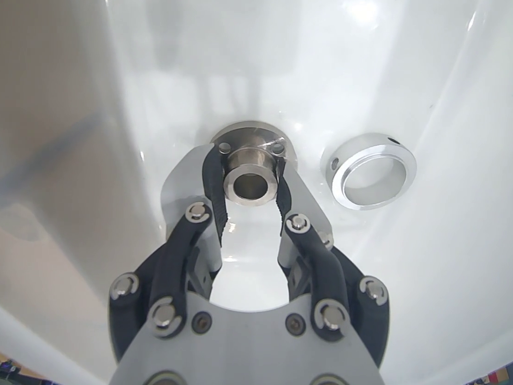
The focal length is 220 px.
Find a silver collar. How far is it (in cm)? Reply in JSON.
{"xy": [372, 177], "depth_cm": 14.0}
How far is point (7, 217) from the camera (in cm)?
6.2
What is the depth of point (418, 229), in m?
0.170
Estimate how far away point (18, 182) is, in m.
0.066
